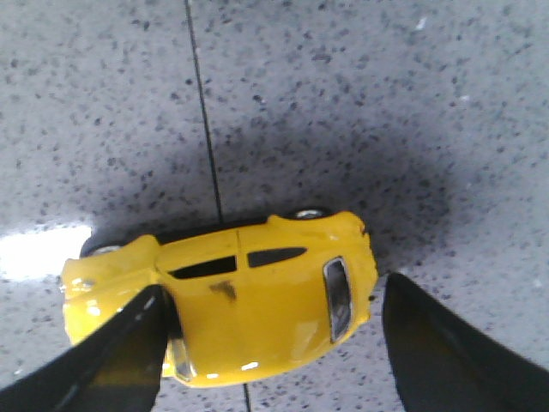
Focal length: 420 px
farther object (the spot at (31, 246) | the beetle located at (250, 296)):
spot at (31, 246)
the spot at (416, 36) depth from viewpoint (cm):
14.9
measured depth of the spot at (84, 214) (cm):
14.5
